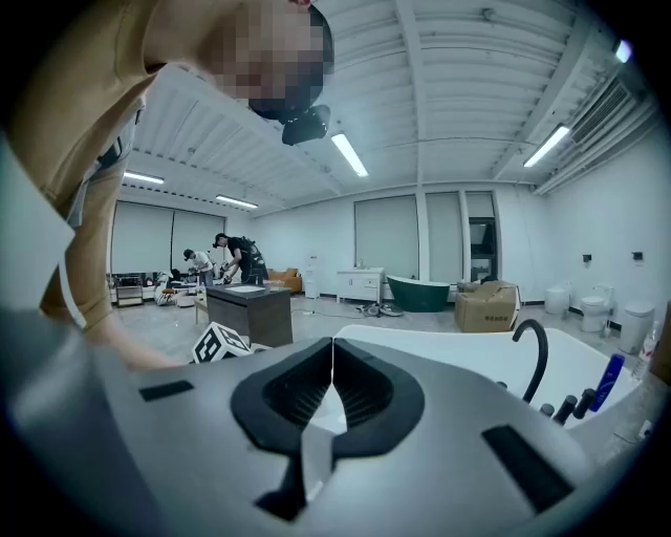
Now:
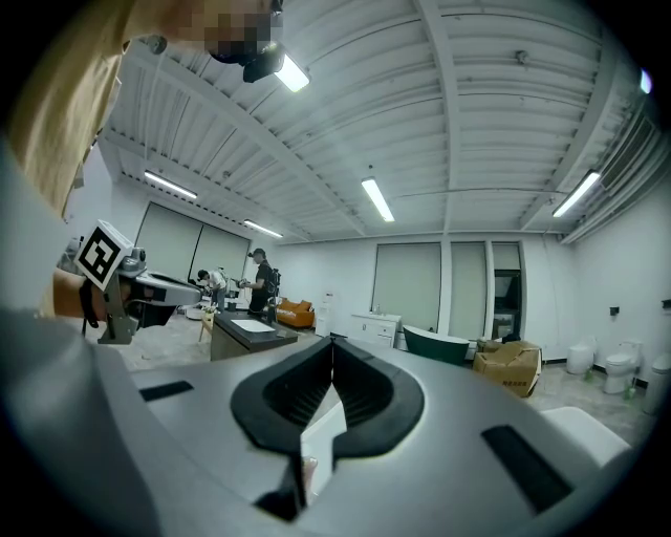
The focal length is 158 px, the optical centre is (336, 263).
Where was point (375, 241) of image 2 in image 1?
[352, 199]
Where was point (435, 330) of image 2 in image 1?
[417, 278]
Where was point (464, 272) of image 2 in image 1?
[440, 221]
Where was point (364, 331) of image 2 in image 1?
[351, 286]
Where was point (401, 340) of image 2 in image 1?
[386, 290]
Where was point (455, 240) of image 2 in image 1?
[429, 191]
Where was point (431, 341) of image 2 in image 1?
[414, 286]
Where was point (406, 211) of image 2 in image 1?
[379, 164]
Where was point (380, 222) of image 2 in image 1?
[354, 178]
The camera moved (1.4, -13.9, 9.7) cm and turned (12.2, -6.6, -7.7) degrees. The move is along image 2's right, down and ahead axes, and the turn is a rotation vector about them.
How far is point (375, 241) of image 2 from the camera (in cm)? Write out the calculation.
In image 1: (352, 199)
Lens distortion: small
Corrected for the turn = (352, 199) rotated by (-12.2, 6.6, 7.7) degrees = (375, 238)
Shift in y = 238 - 241 = -3 px, too small to triangulate
Estimated depth ≈ 394.4 cm
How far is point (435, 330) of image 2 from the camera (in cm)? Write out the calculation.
In image 1: (417, 278)
Lens distortion: too large to triangulate
Estimated depth ≈ 285.1 cm
